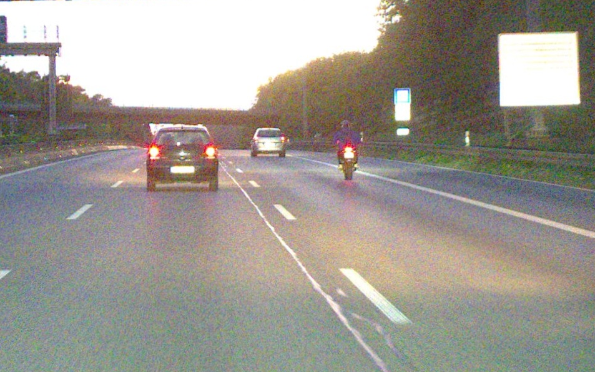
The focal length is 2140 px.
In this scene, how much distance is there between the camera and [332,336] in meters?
15.4

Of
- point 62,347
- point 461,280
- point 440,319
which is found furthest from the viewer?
point 461,280

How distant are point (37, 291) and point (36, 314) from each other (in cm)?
223

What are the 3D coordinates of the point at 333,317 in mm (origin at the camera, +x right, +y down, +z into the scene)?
(287, 1030, 16922)

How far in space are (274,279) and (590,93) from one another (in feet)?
171

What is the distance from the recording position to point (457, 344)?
14.8m

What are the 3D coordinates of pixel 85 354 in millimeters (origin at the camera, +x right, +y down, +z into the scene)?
(-1395, 1101, 14071)

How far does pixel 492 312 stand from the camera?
17389 mm

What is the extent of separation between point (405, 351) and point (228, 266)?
815cm

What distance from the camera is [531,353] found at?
14.4 metres

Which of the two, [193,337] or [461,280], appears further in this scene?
[461,280]

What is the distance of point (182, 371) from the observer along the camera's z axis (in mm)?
13212

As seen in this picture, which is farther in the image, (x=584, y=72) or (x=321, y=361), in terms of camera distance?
(x=584, y=72)

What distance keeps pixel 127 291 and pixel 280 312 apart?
94.6 inches

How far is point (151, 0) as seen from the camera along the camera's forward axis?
234ft

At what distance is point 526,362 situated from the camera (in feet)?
45.2

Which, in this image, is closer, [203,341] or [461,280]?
[203,341]

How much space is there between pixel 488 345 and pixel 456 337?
60 cm

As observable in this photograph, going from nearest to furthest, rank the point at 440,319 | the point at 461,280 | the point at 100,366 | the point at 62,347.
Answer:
the point at 100,366 → the point at 62,347 → the point at 440,319 → the point at 461,280

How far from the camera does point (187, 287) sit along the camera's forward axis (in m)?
19.5

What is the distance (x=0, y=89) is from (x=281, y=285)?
51968mm

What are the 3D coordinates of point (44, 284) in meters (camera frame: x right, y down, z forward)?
(-2.39, 0.92, 20.11)

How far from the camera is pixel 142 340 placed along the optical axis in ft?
49.3
